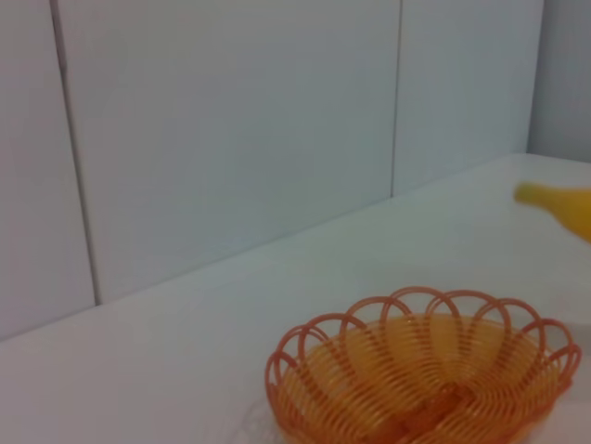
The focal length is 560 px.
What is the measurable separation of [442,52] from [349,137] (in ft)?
0.613

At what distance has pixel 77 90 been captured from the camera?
39.4 centimetres

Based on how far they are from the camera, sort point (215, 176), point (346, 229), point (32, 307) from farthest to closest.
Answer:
point (346, 229)
point (215, 176)
point (32, 307)

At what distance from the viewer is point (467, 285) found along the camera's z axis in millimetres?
480

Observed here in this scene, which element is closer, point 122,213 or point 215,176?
point 122,213

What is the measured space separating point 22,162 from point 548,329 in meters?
0.383

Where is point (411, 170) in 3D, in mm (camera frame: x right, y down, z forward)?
(148, -66, 723)

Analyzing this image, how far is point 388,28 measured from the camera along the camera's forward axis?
615 millimetres

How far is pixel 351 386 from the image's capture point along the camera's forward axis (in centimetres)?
33.2

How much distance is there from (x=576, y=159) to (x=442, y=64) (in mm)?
339

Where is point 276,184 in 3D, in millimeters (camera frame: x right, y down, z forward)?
(-18, -37, 557)

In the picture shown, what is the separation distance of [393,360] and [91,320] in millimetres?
229

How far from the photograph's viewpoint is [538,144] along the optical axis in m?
0.937

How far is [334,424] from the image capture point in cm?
30.8

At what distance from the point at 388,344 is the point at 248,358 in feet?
0.310

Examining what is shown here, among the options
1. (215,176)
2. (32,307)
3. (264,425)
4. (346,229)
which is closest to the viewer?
(264,425)

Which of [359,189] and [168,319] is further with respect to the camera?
[359,189]

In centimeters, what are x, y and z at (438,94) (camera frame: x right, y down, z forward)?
(18.0, -16.1, 71.9)

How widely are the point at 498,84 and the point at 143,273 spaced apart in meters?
0.595

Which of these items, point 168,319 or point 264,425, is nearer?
point 264,425

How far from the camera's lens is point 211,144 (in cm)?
48.7

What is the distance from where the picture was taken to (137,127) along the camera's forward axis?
0.433 metres

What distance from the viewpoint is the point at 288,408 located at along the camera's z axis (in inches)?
11.86
